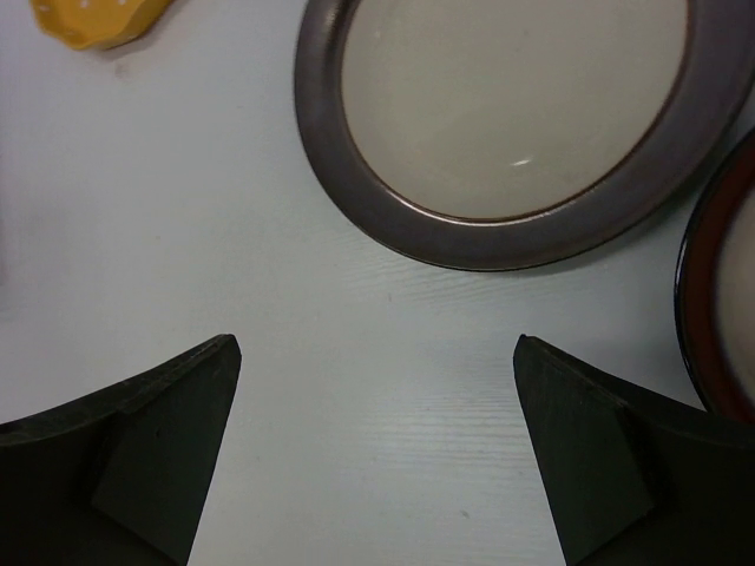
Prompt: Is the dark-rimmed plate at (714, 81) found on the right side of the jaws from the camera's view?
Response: yep

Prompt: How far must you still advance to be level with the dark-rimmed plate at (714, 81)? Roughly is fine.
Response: Looks like 10 centimetres.

